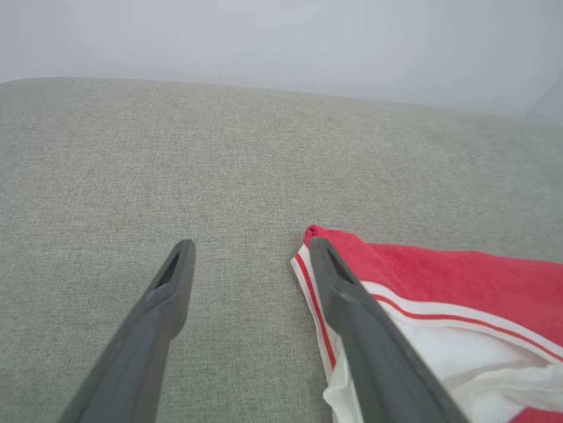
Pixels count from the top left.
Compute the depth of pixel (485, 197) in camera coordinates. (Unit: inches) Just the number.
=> 11.6
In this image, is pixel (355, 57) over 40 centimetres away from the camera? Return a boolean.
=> true
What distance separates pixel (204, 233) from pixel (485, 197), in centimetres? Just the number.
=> 26.8
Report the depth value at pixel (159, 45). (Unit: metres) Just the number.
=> 0.441
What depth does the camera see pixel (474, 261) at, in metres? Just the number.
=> 0.220
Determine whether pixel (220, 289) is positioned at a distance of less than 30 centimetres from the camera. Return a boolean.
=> true
